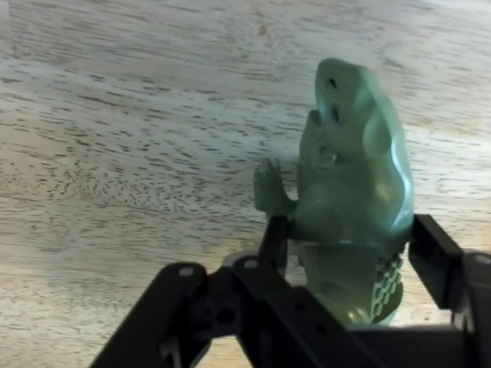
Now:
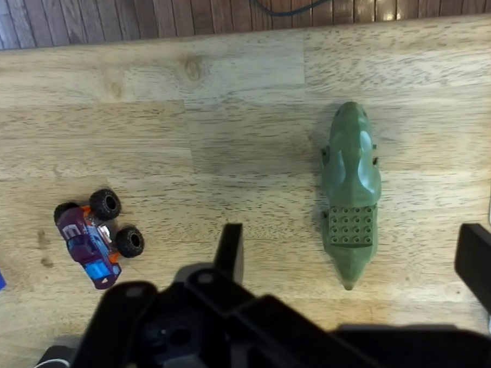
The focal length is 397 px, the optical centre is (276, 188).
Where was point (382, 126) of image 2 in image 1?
[393, 37]
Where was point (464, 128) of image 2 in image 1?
out of view
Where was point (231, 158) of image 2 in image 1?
[98, 40]
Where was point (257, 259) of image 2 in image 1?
[127, 242]
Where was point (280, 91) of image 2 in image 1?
out of view
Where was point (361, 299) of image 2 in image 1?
hidden
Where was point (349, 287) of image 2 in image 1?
hidden
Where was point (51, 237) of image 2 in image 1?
out of view
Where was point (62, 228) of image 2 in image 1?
out of view
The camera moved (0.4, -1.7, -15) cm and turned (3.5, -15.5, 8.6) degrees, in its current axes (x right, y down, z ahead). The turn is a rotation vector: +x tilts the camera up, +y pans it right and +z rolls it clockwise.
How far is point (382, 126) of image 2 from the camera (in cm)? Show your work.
In image 1: (393, 37)
Lens distortion: small
With the camera's turn undone = (393, 37) rotated by (-3.5, 15.5, -8.6) degrees = (492, 23)
Disparity in x = 492 - 382 = 110 px
Pixels from centre = 492 - 276 = 216 px
Depth = (focal length × move right - pixels from centre × move ahead) / disparity = (397 × 0.4 - 216 × (-15)) / 110 = (158.8 - (-3240)) / 110 = 3398.8 / 110 = 30.9 cm
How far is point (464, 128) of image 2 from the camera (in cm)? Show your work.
In image 1: out of view, so can't triangulate
Depth by eye ≈ 30.0 cm
